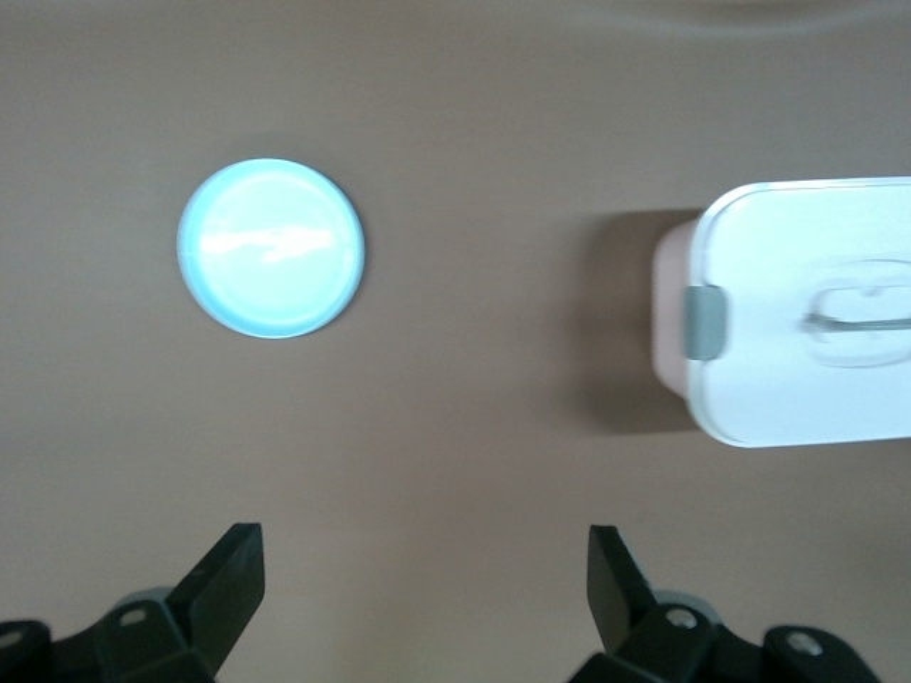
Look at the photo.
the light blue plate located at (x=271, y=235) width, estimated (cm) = 19
